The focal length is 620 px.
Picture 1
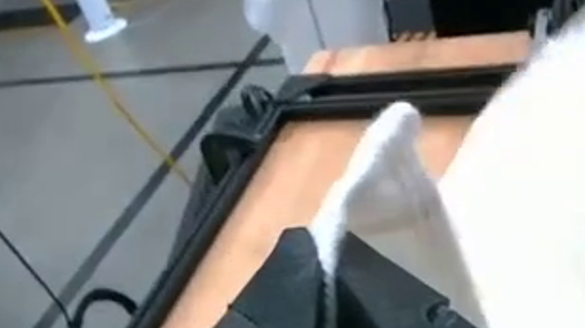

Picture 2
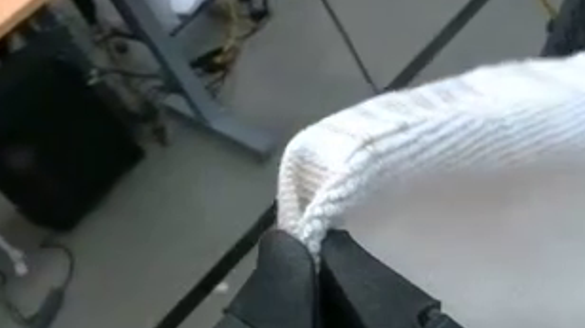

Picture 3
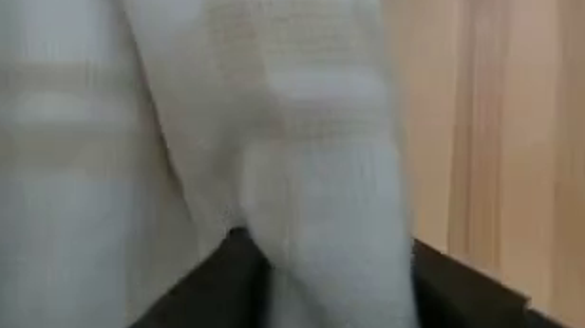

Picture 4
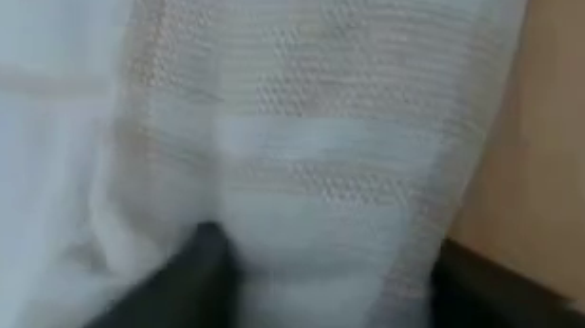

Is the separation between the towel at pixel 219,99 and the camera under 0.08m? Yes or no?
no
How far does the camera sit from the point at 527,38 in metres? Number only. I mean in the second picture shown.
1.94
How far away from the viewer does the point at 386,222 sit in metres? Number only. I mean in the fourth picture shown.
0.10
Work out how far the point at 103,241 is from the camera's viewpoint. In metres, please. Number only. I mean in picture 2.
2.13
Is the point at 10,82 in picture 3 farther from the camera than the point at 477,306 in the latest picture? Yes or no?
yes
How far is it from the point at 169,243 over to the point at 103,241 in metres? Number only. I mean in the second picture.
0.31
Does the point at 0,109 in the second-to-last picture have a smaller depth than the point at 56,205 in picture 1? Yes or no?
yes
